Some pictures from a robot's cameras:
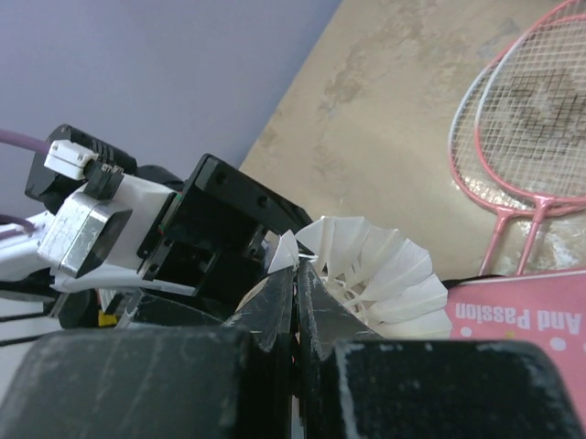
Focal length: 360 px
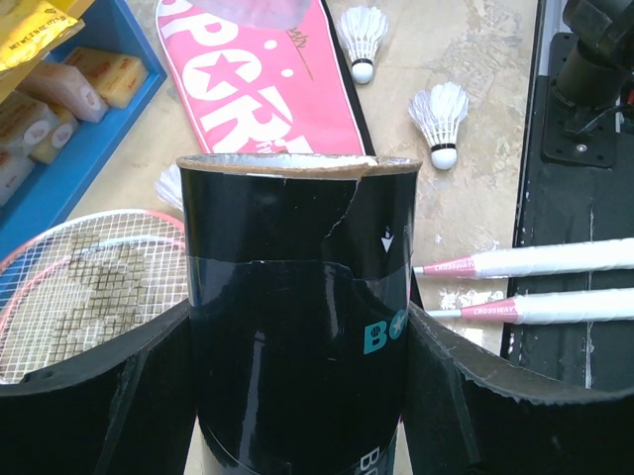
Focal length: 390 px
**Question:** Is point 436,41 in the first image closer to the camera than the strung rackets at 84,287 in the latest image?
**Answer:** no

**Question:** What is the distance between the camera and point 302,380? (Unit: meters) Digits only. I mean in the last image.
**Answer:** 0.092

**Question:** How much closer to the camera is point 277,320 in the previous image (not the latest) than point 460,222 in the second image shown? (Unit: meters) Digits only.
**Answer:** 0.313

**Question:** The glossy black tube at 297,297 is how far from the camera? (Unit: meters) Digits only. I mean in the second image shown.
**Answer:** 0.086

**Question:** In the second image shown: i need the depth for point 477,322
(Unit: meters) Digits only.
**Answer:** 0.351

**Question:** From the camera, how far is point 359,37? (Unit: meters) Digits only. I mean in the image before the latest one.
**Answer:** 0.639

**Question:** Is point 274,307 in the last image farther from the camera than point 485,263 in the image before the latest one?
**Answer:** no

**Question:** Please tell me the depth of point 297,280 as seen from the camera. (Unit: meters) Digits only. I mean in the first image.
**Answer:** 0.119

